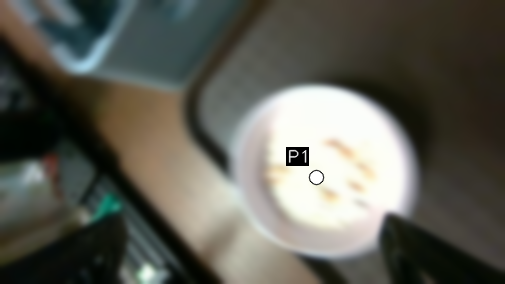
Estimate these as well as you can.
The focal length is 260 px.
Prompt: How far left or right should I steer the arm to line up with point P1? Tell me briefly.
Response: To be in line with point P1, the fingertips should slide 5.3cm right.

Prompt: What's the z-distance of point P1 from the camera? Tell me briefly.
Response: Along the camera's viewing axis, point P1 is 20.7cm out.

